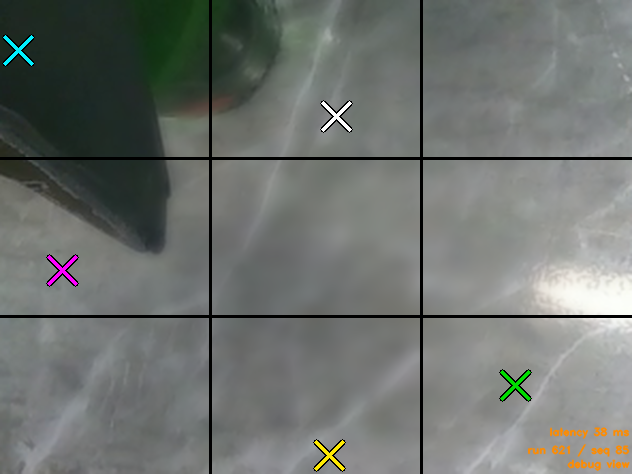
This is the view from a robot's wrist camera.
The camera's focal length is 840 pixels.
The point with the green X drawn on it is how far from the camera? Approximately 30 cm.
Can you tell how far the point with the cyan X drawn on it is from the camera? Roughly 9 cm from the viewpoint.
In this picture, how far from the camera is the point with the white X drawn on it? The depth is 31 cm.
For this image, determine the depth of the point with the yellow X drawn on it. 32 cm or so.
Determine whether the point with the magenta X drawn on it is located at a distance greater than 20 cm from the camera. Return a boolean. True
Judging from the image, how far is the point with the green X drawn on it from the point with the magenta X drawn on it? approx 19 cm
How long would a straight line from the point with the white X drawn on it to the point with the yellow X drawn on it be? Close to 13 cm.
